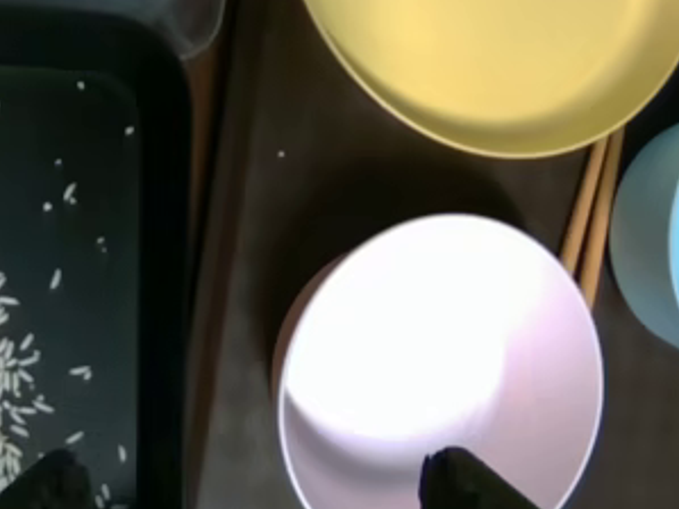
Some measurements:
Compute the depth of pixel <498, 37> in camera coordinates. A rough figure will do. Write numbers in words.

thirty centimetres

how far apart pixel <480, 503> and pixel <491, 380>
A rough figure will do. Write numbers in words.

twenty-three centimetres

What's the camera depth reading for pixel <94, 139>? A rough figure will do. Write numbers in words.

twenty-four centimetres

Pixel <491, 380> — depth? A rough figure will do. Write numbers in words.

thirty centimetres

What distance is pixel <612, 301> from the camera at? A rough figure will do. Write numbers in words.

thirty-three centimetres

